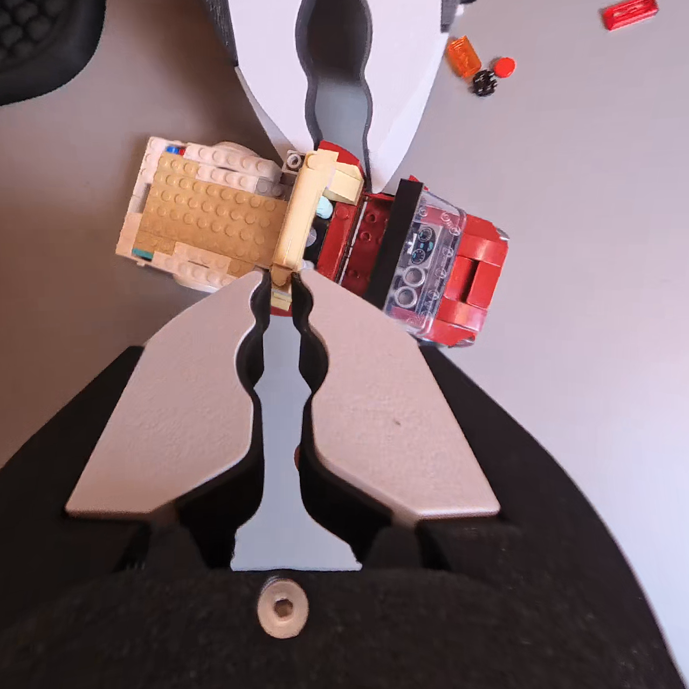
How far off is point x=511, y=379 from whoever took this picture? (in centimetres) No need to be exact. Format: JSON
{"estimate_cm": 20}
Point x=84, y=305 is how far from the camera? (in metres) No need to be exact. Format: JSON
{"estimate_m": 0.24}
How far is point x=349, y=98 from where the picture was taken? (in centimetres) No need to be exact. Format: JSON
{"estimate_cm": 20}
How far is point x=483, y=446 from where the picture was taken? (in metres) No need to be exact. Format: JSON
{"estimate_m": 0.08}
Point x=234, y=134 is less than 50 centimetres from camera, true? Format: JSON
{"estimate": true}
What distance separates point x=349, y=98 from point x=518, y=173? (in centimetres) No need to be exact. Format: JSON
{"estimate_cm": 9}
